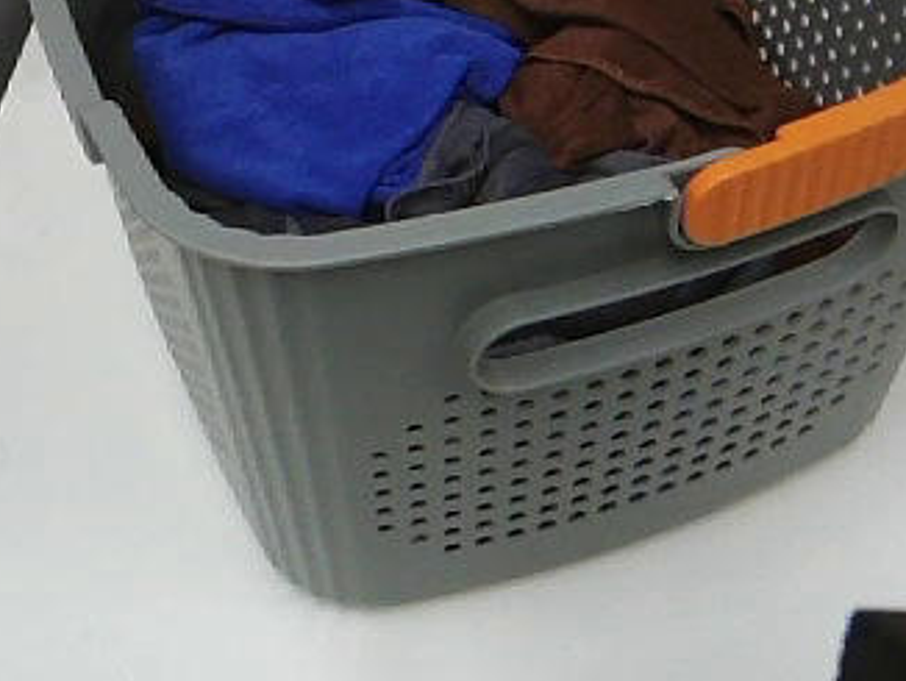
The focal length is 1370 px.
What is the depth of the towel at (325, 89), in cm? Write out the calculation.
Actual size ~ 13.8 cm
Opposite edges: (156, 121), (519, 53)
Size in pixels = sqrt((519 - 156)**2 + (121 - 53)**2) = 369 px
Depth = focal length * actual size / size in pixels = 1370 * 13.8 / 369 = 51.2 cm
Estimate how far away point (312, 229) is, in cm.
48.3
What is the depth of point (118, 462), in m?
0.504
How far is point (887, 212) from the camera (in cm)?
34.9
